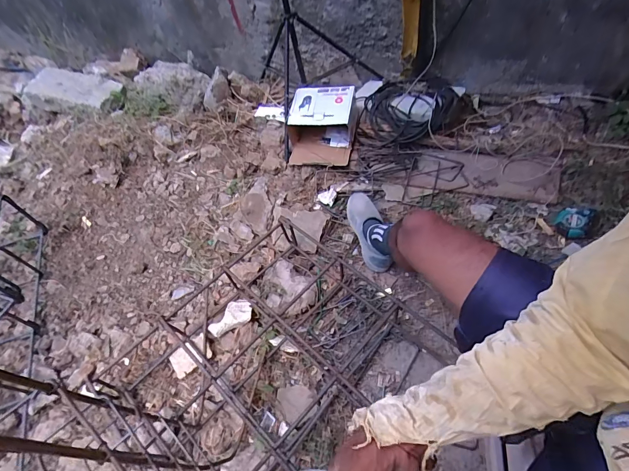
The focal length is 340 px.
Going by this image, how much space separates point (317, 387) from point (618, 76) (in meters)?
1.555

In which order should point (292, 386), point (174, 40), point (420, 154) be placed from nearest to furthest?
1. point (292, 386)
2. point (420, 154)
3. point (174, 40)

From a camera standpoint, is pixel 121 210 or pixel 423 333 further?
pixel 121 210

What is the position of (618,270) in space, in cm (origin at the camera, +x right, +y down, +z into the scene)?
(25.8, 3.0, 29.9)

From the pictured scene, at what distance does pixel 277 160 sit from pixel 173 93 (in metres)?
0.624

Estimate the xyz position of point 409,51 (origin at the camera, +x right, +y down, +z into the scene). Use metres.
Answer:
(0.392, -0.761, 1.413)

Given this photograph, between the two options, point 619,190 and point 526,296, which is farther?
point 619,190

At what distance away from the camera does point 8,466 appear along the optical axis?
0.785m

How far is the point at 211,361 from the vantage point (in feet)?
2.888

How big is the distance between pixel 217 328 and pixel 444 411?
2.142ft

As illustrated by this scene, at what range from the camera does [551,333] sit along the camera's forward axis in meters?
0.351

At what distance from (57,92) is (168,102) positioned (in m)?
0.513

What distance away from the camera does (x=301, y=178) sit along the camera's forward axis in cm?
121.5

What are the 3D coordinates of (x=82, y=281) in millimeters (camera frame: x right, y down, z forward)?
(-702, 138, 1032)

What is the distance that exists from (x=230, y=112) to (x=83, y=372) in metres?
1.025

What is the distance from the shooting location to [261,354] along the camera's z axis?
882 millimetres

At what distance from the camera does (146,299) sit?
3.244 feet

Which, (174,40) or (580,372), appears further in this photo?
(174,40)

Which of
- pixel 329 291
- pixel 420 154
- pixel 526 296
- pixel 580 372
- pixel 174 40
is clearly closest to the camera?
pixel 580 372

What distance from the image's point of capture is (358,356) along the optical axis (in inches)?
33.98

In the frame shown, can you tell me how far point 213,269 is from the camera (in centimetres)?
104.5

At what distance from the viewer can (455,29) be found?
4.502ft

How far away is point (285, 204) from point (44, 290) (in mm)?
764
